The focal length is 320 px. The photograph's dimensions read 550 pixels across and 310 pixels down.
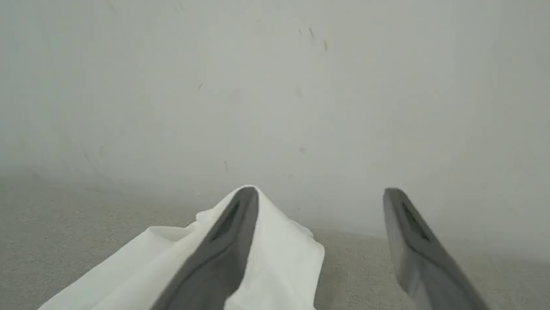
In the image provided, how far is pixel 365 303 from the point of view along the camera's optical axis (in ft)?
0.887

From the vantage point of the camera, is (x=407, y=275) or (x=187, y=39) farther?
(x=187, y=39)

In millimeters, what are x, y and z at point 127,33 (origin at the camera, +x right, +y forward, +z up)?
(-205, 502, 171)

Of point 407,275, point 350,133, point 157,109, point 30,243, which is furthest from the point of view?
point 157,109

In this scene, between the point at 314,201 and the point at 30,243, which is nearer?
the point at 30,243

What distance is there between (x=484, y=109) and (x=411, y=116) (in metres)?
0.089

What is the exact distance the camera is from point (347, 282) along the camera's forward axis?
29.7cm

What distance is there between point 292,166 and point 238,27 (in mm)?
204

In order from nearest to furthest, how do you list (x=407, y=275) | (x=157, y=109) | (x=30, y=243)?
1. (x=407, y=275)
2. (x=30, y=243)
3. (x=157, y=109)

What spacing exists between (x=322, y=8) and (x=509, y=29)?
214 mm

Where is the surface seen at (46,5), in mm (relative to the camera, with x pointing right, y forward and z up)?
(-331, 530, 217)

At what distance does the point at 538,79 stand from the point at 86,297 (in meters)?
0.502

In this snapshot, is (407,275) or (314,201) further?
(314,201)

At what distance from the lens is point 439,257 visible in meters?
0.073

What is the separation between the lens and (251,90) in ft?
1.545

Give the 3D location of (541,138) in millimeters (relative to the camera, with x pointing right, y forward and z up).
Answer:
(332, 359, 22)

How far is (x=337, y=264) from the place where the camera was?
1.056ft

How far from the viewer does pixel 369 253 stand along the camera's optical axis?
0.338 meters

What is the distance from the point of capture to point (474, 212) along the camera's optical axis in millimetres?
426

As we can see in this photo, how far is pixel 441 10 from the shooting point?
0.350 metres

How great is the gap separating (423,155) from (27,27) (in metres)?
0.627

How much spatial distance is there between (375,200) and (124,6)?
444 mm

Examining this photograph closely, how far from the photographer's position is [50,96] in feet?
1.983
